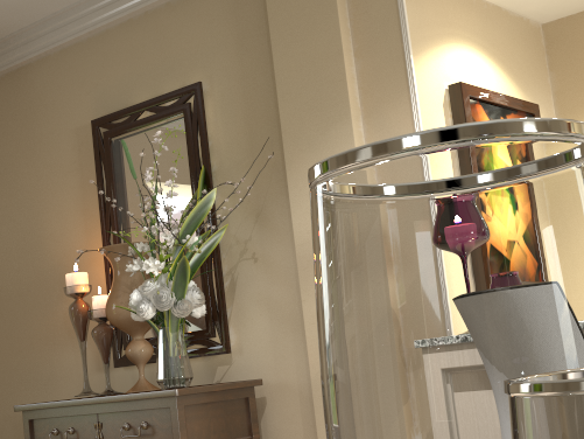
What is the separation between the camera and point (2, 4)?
4066mm

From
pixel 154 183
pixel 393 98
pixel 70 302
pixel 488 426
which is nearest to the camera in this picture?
pixel 488 426

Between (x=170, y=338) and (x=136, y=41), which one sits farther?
(x=136, y=41)

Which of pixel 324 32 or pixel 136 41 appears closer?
pixel 324 32

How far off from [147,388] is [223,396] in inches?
14.3

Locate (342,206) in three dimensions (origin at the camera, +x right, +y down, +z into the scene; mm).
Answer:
(38, -10, 786)

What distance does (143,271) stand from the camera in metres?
3.67

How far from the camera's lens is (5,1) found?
4.05 metres

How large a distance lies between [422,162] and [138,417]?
2728 mm

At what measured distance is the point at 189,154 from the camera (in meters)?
3.78

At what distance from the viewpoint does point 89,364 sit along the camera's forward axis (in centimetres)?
412

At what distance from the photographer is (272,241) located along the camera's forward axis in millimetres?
3575

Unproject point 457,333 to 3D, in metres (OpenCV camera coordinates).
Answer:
(0.11, 0.08, 0.72)

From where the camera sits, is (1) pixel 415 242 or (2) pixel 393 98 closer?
(1) pixel 415 242

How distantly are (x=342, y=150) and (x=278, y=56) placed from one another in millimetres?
427

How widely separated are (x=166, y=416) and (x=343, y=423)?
8.36 ft

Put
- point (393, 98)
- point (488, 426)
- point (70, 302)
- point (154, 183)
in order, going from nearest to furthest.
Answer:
point (488, 426)
point (393, 98)
point (154, 183)
point (70, 302)

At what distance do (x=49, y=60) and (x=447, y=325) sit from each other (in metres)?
3.87

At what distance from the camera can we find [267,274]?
141 inches

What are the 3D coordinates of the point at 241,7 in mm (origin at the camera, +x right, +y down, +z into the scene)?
(-181, -756, 3702)

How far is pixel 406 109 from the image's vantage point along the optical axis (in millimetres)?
3274

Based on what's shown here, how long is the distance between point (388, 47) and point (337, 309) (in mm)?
2623

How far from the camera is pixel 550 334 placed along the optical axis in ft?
2.35
